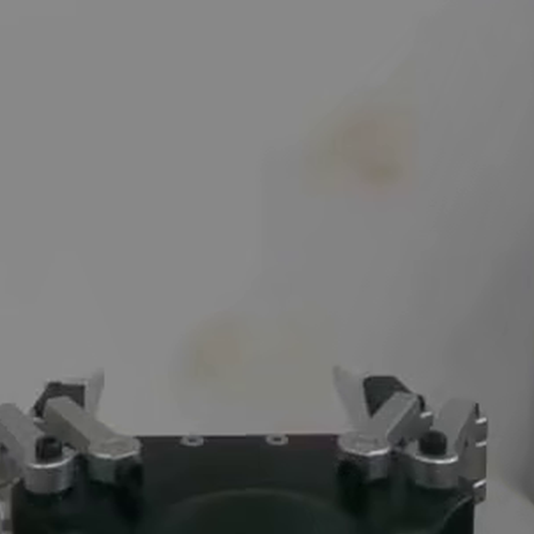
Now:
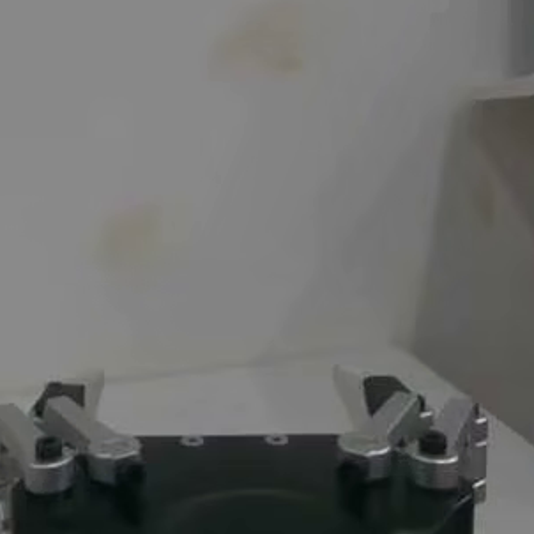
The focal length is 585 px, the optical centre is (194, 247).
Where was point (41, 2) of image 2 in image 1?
[130, 116]
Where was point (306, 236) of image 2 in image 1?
[401, 354]
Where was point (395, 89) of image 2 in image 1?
[501, 199]
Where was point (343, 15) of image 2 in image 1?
[444, 123]
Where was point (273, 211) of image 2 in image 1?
[364, 327]
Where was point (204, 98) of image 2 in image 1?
[293, 209]
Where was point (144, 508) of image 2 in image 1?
on the gripper
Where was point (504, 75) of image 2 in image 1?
out of view
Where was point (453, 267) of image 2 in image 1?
out of view
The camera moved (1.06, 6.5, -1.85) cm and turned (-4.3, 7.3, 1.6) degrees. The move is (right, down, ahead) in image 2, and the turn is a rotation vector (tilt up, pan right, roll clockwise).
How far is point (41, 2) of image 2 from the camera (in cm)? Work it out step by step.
Same point in image 1: (130, 116)
Lens distortion: small
Corrected for the turn = (130, 116) rotated by (4.3, -7.3, -1.6) degrees = (46, 68)
Parallax in y = 68 - 2 = 66 px
Pixels from centre = 68 - 247 = -179 px
Depth = (focal length * move down - pixels from centre * move ahead) / parallax = (585 * 6.5 - (-179) * (-1.85)) / 66 = (3802.5 - 331.15) / 66 = 3471.35 / 66 = 52.6 cm
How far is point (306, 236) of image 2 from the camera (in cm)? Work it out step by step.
Same point in image 1: (401, 354)
Lens distortion: small
Corrected for the turn = (401, 354) rotated by (4.3, -7.3, -1.6) degrees = (321, 302)
Parallax in y = 302 - 236 = 66 px
Pixels from centre = 302 - 247 = 55 px
Depth = (focal length * move down - pixels from centre * move ahead) / parallax = (585 * 6.5 - 55 * (-1.85)) / 66 = (3802.5 - (-101.75)) / 66 = 3904.25 / 66 = 59.2 cm
